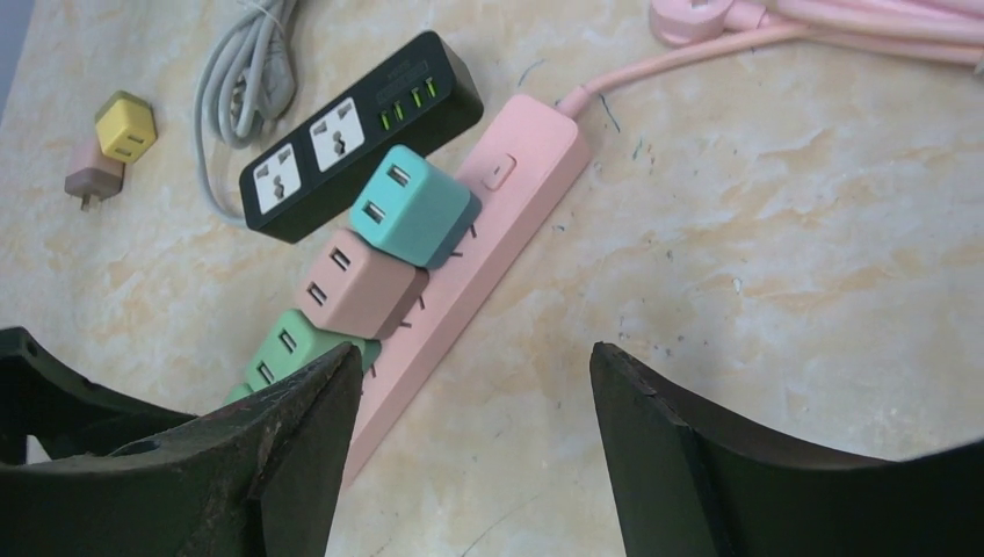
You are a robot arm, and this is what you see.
<question>Splitting the picture with one vertical line so the black power strip at (x=411, y=105) and the yellow plug land on different sides, which side gets the black power strip at (x=411, y=105): right or left?
[A] right
[B] left</question>
<answer>A</answer>
<question>If both were identical tools, which would look smaller to this wrist camera, the yellow plug or the pink power strip at (x=527, y=159)?
[A] the pink power strip
[B] the yellow plug</question>
<answer>B</answer>
<question>Assuming the black power strip at (x=411, y=105) and the yellow plug were identical in real size, which would cover fewer pixels, the black power strip at (x=411, y=105) or the yellow plug?
[A] the yellow plug
[B] the black power strip</question>
<answer>A</answer>
<question>If the black power strip at (x=411, y=105) is struck on the side facing away from the yellow plug, which way does it get knocked from the camera's view, left or right?
[A] left
[B] right</question>
<answer>A</answer>
